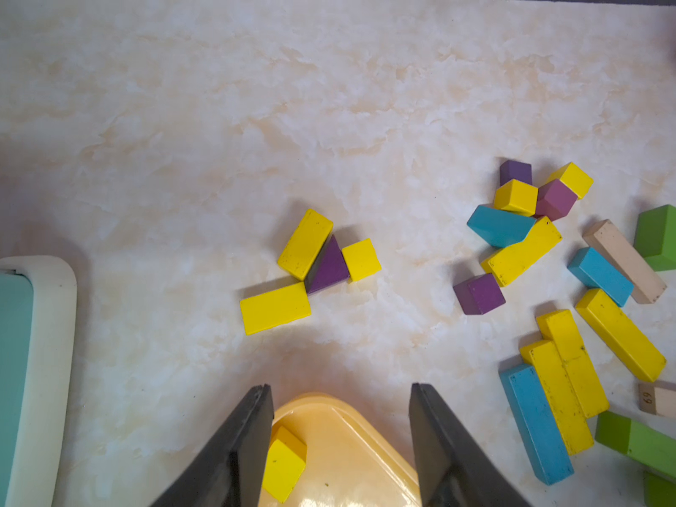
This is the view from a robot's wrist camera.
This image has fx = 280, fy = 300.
Prompt: Tell me the distance from the viewpoint to point (70, 233). [inches] Answer in a sentence.
Response: The camera is 10.4 inches from point (70, 233).

Prompt: Measure the straight-line distance from point (70, 233) to the purple wedge at (328, 266). [inches] Tell me briefly.
Response: Somewhere around 9.6 inches.

Prompt: Could you tell me how far apart point (320, 339) and point (462, 263) really are? [inches] Tell me briefly.
Response: Around 6.5 inches, point to point.

